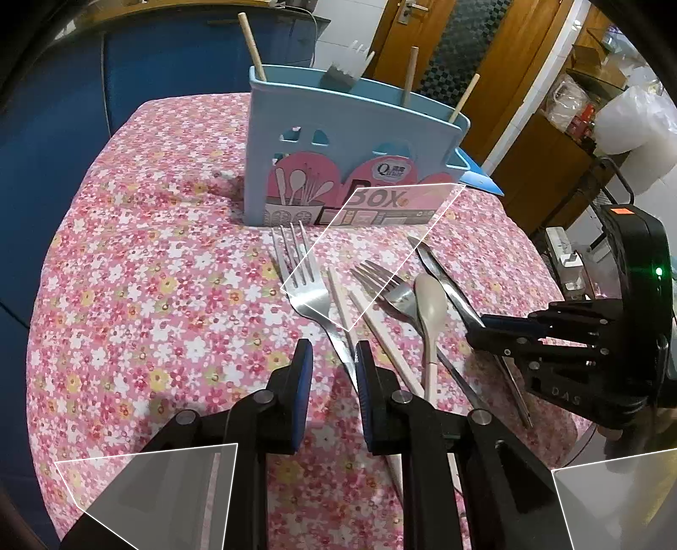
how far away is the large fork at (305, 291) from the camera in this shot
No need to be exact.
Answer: 6 inches.
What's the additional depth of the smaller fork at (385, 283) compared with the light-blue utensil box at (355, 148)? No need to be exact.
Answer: 1 inch.
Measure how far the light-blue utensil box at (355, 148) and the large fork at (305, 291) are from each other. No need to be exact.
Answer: 4 inches.
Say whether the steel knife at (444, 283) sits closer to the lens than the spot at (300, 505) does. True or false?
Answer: False.
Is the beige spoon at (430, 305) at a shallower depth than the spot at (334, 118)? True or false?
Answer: False.
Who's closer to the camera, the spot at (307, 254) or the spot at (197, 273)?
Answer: The spot at (197, 273).
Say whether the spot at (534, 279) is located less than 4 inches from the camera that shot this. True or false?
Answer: False.
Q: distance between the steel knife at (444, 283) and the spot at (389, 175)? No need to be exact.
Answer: 4 inches.
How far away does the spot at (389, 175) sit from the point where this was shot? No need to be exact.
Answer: 7 inches.
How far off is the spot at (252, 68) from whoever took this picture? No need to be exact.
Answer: 5 inches.
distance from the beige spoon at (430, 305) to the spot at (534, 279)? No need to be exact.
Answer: 8 inches.
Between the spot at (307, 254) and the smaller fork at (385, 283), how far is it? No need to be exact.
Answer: 2 inches.
